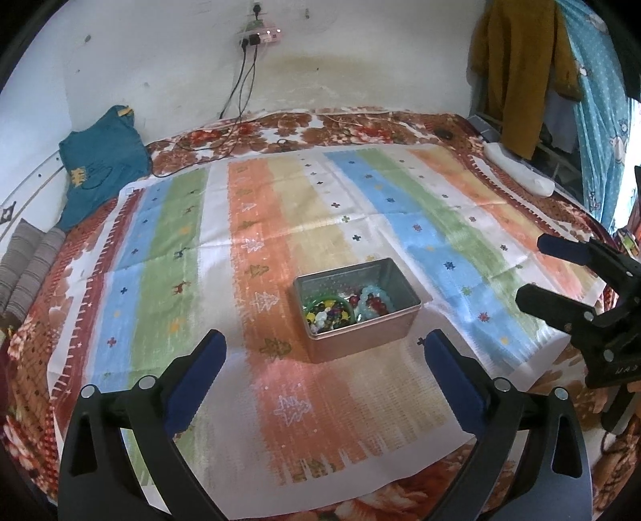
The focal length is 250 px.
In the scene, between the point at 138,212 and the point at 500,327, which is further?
the point at 138,212

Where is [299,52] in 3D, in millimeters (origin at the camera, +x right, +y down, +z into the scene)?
(-104, -890, 748)

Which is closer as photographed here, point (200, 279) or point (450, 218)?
point (200, 279)

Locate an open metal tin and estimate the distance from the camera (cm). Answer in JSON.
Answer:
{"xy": [395, 318], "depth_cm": 27.4}

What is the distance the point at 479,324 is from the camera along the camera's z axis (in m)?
0.329

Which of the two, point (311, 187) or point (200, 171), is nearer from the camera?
point (311, 187)

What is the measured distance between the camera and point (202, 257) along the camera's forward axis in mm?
412

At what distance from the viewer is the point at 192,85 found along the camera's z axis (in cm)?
71.8

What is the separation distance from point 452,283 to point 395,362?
18.8 centimetres

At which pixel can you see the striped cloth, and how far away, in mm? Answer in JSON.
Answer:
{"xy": [280, 224], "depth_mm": 489}

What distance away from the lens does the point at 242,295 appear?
1.171ft

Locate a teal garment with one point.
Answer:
(100, 160)

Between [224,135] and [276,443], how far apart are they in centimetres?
101.7

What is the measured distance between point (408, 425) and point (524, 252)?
504 millimetres

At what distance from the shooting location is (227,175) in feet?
2.085

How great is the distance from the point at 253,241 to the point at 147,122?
92.9cm

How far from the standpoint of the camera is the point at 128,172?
2.034ft

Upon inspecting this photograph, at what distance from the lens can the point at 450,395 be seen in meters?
0.078

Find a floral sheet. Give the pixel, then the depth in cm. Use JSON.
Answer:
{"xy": [341, 128], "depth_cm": 89.8}

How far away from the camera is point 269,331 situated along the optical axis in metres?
0.317

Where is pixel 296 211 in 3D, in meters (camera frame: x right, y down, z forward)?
(-0.061, -0.115, 0.519)
